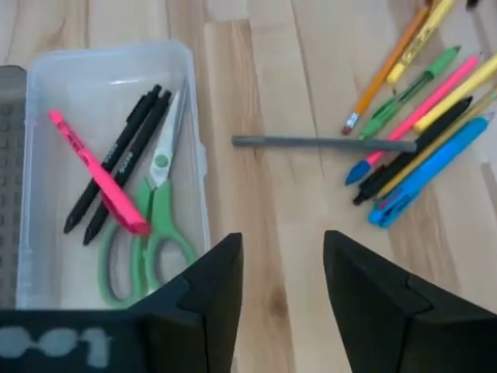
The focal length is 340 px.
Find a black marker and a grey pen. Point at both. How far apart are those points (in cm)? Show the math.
Black marker: pixel (142, 109), depth ~ 28.5 cm
Grey pen: pixel (252, 141), depth ~ 28.6 cm
Gap in the image plane ~ 9.7 cm
Depth gap = 28.6 - 28.5 = 0.1 cm
Straight-line distance = sqrt(gap in the image plane**2 + depth gap**2) = sqrt(9.7**2 + 0.1**2) = 9.7 cm
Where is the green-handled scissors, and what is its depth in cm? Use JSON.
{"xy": [153, 198], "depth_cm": 26.7}
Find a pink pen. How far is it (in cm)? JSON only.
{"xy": [121, 207], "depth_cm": 25.0}
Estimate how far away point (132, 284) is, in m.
0.252
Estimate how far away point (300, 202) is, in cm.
27.6
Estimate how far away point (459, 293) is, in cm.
25.6
